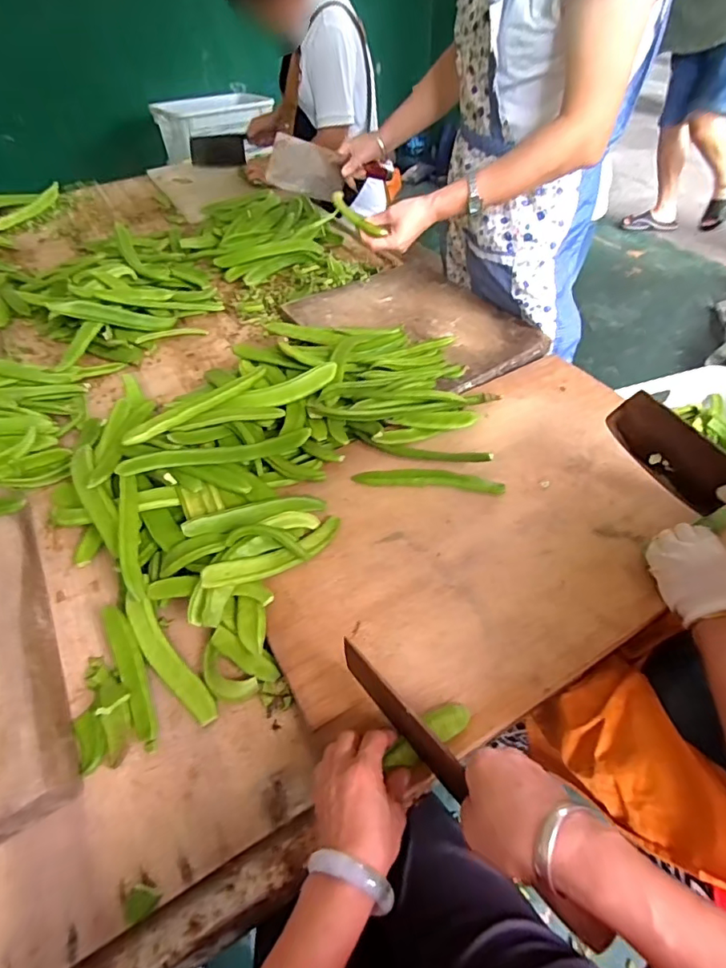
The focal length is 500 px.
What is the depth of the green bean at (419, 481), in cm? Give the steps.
Edges: (352, 476), (505, 487)
Actual span: about 21.2 cm
Apparent span = sqrt((505 - 352)^2 + (487 - 476)^2) = 153 px
Depth = focal length * actual span / apparent span = 500 * 21.2 / 153 = 69.3 cm
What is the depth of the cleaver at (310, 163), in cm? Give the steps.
Edges: (268, 159), (345, 183)
Actual span: about 16.4 cm
Apparent span = sqrt((345 - 268)^2 + (183 - 159)^2) = 81 px
Depth = focal length * actual span / apparent span = 500 * 16.4 / 81 = 101.2 cm
